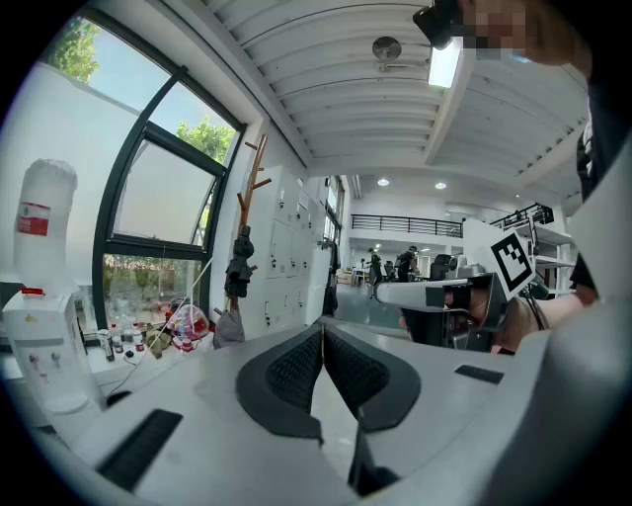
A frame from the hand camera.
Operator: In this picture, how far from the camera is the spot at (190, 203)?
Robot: 43.6 inches
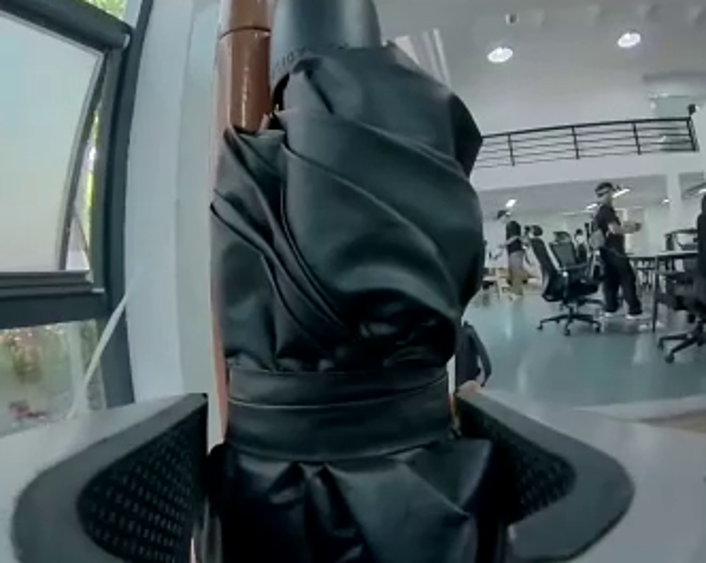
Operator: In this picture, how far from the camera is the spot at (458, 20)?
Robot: 64.1 inches
